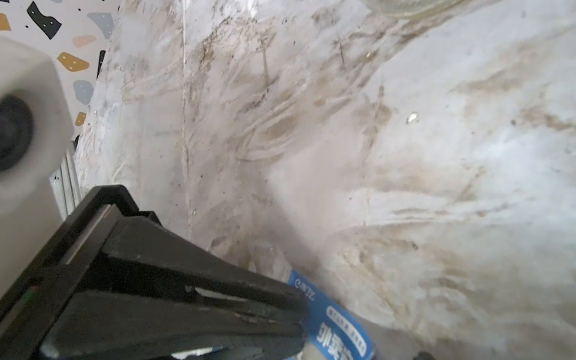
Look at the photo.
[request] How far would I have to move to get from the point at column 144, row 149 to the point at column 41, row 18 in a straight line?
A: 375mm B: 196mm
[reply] A
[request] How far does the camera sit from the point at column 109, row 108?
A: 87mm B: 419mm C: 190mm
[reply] B
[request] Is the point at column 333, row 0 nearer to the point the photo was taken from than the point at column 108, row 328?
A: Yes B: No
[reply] B
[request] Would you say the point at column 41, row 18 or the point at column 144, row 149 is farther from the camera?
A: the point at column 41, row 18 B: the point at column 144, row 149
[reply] A
